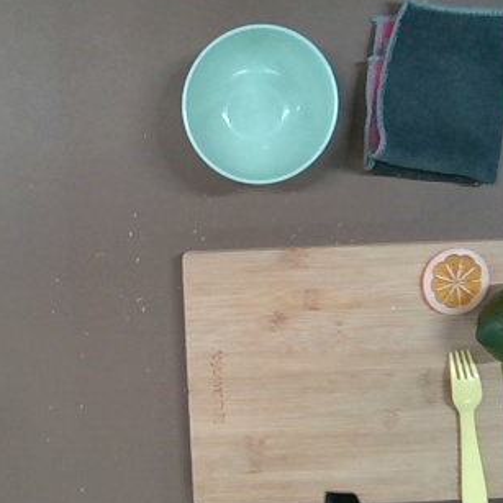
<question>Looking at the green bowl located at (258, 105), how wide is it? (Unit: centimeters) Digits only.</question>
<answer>12.0</answer>
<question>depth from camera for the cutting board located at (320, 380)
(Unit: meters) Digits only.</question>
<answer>0.562</answer>
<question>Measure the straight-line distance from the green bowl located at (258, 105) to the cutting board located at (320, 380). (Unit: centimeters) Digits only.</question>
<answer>24.4</answer>
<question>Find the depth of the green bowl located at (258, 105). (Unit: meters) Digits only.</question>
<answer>0.527</answer>
